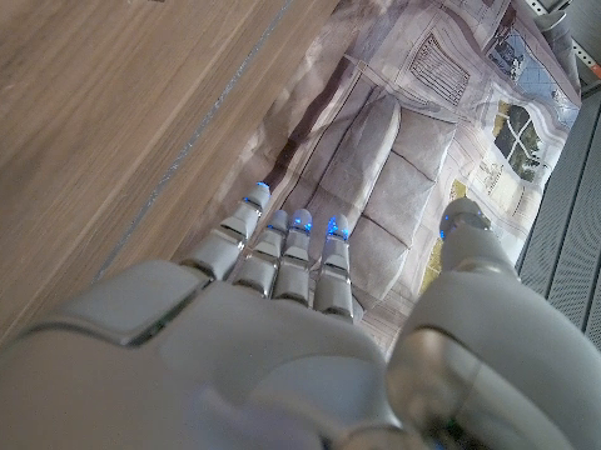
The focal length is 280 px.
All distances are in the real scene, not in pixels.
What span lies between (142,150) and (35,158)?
0.11 meters

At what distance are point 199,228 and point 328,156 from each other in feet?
1.11

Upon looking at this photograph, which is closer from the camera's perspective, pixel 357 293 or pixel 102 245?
pixel 102 245

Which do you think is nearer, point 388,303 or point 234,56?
point 234,56

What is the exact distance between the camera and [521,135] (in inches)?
34.38

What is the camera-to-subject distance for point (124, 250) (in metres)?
0.39

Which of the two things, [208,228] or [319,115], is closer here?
[208,228]

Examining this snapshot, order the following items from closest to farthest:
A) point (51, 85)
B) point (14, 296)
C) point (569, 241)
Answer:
point (51, 85) < point (14, 296) < point (569, 241)

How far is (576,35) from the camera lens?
172.4cm

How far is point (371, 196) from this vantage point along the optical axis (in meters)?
0.67

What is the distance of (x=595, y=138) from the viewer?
1.66 metres

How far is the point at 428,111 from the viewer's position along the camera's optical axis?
0.79m

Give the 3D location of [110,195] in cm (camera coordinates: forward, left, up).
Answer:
(29.7, 19.0, 2.7)

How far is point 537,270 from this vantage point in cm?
151.7

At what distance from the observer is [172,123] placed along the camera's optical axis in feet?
1.08

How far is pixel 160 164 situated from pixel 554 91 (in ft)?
4.20

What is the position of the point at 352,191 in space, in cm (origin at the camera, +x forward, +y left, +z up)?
(66.2, -12.6, 7.2)

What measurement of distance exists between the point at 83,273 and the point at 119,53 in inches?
9.00

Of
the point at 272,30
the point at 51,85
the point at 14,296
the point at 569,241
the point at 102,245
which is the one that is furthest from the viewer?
the point at 569,241

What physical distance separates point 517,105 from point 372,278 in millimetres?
758

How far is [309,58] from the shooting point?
0.76 meters

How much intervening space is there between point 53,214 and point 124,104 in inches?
3.94

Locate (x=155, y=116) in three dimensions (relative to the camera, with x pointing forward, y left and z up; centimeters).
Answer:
(29.7, 14.5, 10.1)
